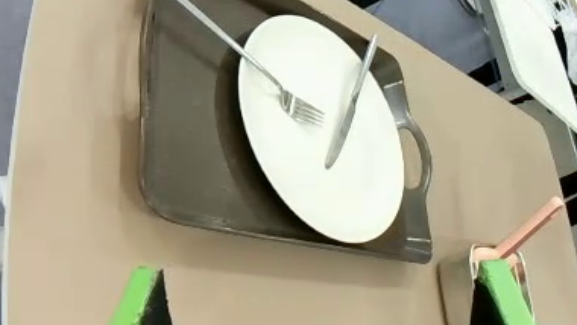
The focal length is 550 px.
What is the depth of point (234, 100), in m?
0.52
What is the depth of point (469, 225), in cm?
78.9
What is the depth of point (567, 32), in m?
2.12
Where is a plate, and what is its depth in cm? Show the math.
Pixel: (322, 131)
Edges: (261, 24), (380, 233)
Size in pixels = √((380 - 261)² + (233 - 24)²) = 241 px
Actual size ≈ 25.0 cm
Distance = focal length · actual size / size in pixels = 550 · 25.0 / 241 = 57.1 cm
